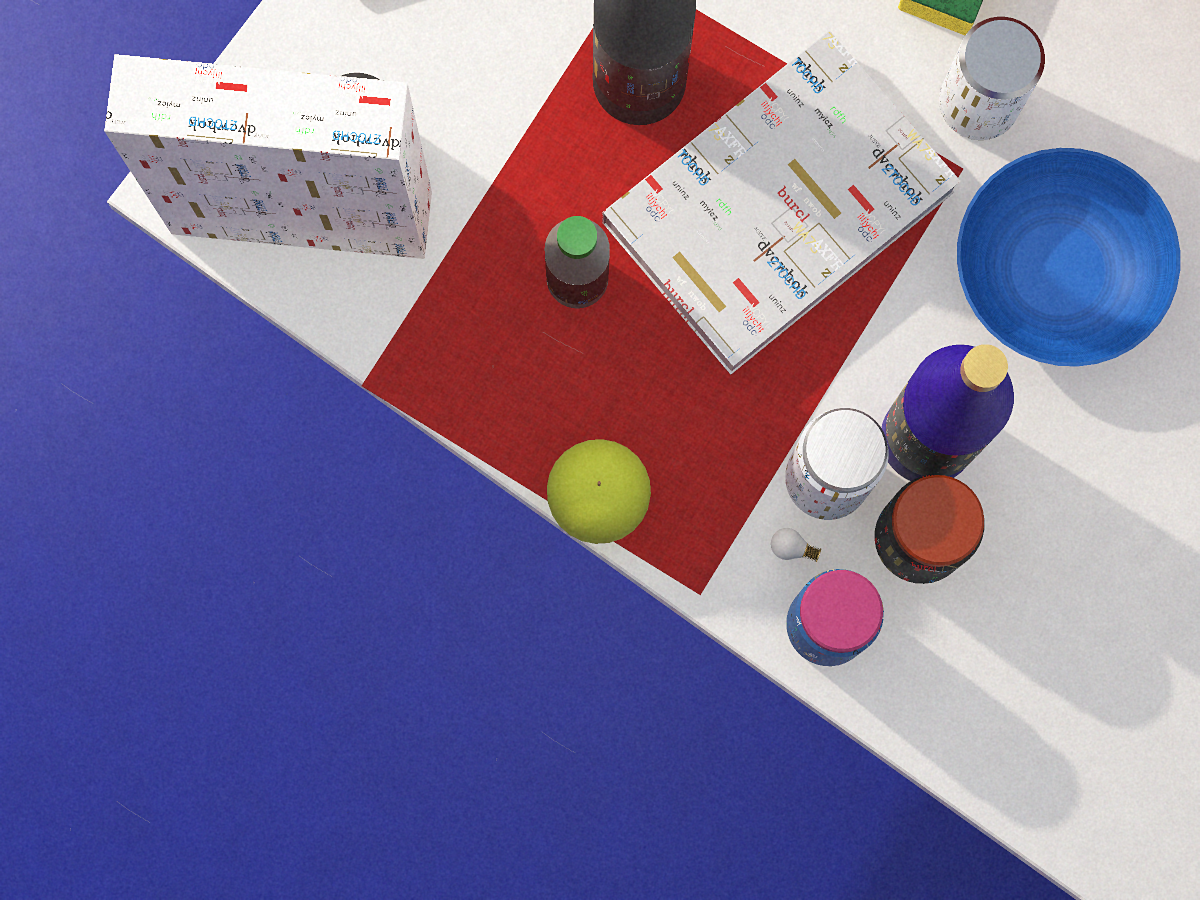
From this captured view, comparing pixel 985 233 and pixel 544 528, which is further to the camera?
pixel 544 528

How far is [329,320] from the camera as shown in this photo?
2.085 meters

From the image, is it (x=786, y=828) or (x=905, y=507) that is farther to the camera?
(x=786, y=828)

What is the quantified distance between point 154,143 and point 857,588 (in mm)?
604

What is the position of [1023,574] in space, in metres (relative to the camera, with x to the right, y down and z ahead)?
(0.334, 0.098, 2.056)

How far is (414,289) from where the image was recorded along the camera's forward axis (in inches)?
82.25

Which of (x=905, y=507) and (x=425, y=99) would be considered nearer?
(x=905, y=507)

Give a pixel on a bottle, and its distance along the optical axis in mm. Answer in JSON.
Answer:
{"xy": [949, 411], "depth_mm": 1851}

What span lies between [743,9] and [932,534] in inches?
18.76

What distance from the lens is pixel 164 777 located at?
2.825m

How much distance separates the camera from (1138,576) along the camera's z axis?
2.057m

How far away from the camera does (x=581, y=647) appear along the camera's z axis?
285.0 centimetres

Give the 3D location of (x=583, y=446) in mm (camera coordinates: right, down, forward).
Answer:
(-13, -3, 2010)

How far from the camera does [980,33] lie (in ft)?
6.558

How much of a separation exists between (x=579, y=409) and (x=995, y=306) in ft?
1.116

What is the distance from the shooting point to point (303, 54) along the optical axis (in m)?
2.119

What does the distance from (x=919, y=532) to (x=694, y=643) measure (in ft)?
3.032

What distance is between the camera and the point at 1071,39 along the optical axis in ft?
6.973

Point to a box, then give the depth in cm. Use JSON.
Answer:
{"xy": [273, 155], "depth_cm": 182.0}
